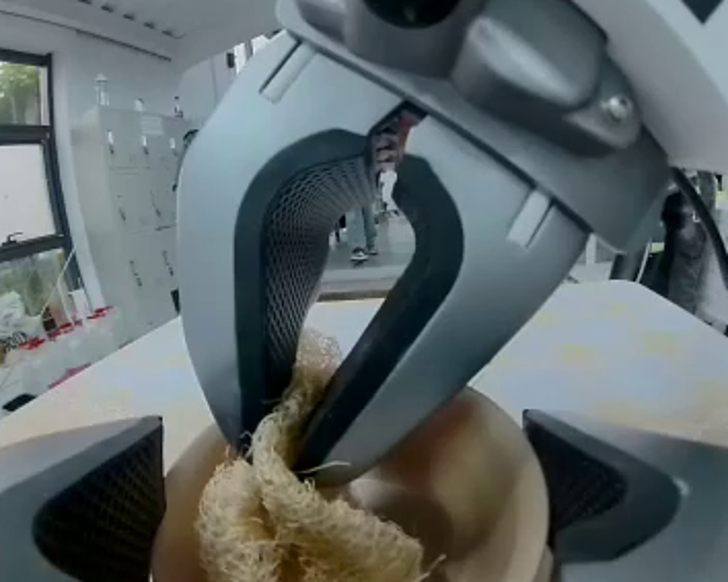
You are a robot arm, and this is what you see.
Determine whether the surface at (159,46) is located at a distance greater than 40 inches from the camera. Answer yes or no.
yes

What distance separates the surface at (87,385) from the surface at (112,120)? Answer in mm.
Estimated: 2284 millimeters.

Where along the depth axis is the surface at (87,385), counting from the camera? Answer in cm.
25.2 centimeters, roughly.

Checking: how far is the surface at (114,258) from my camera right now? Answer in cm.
About 176.3 centimeters.

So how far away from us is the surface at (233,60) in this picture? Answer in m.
The surface at (233,60) sits about 3.394 meters away.

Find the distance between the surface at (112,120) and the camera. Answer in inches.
Depth: 61.2 inches.

